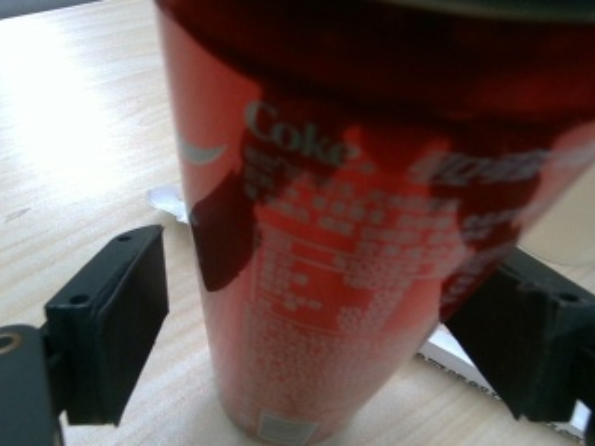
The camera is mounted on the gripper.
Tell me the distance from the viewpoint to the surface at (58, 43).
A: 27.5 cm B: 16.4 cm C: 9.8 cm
A
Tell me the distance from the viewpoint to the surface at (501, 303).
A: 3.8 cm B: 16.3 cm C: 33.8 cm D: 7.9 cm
D
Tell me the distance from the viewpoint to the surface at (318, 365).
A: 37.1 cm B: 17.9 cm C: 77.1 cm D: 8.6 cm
D
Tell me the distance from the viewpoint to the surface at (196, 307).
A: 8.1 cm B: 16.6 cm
B
